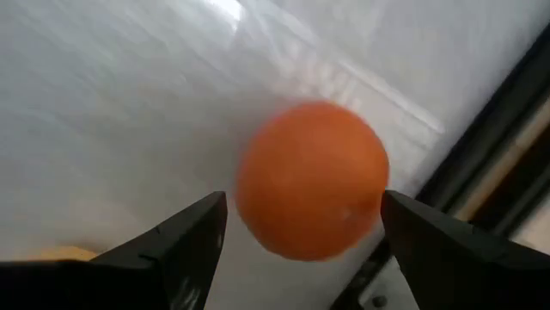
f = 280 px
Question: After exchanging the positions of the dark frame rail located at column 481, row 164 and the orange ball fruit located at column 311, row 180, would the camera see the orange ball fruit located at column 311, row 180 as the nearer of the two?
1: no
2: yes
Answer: 1

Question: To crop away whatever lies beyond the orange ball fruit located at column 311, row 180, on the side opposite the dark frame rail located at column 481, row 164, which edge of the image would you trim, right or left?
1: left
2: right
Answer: 1

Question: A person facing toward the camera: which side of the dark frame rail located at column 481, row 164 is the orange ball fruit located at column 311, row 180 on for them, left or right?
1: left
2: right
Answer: 2

